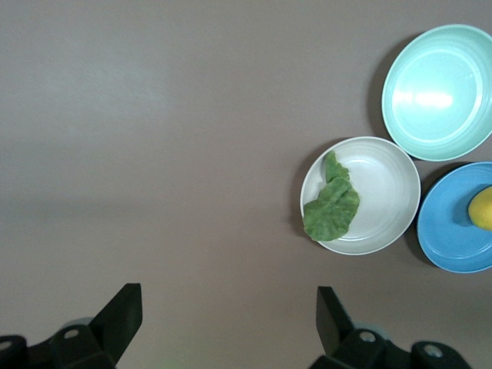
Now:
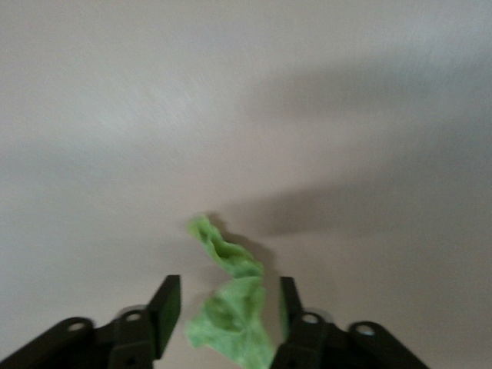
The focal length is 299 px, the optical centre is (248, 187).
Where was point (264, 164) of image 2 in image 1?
[146, 85]
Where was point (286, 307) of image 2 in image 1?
on the gripper
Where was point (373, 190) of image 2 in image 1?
[197, 111]
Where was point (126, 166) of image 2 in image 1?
[72, 67]
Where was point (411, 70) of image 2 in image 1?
[220, 57]
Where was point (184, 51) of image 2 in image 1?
[116, 18]
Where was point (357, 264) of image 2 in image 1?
[185, 151]
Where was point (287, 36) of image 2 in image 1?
[167, 26]
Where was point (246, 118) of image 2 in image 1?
[141, 59]
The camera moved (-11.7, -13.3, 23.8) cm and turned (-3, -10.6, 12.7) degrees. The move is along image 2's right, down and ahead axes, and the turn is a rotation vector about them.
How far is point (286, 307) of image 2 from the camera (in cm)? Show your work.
Match in image 1: it moves with the camera, so can't triangulate
Depth by eye ≈ 13.2 cm
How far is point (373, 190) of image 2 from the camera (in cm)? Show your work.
Match in image 1: (197, 111)
Lens distortion: small
Without the rotation = (197, 111) rotated by (3, 10.6, -12.7) degrees = (235, 103)
Disparity in x = 235 - 373 = -138 px
Pixels from centre = 235 - 248 = -13 px
Depth = (focal length · move right - pixels from centre · move ahead) / disparity = (299 · (-11.7) - (-13) · 23.8) / (-138) = (-3498.3 - (-309.4)) / (-138) = -3188.9 / (-138) = 23.1 cm
